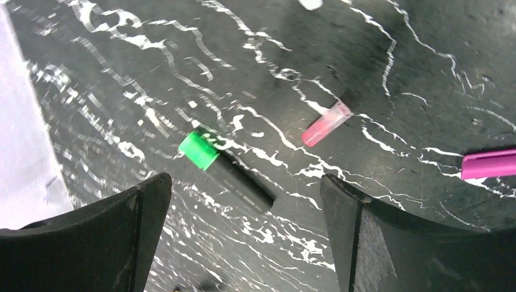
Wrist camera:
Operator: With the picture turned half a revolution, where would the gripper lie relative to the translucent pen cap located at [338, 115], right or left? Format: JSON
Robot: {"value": "right"}
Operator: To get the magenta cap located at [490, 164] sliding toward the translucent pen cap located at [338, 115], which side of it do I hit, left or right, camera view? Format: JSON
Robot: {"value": "right"}
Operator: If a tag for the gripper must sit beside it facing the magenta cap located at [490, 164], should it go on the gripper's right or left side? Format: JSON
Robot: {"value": "right"}
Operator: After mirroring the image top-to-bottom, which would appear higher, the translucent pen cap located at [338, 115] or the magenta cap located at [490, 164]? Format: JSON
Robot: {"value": "the magenta cap"}
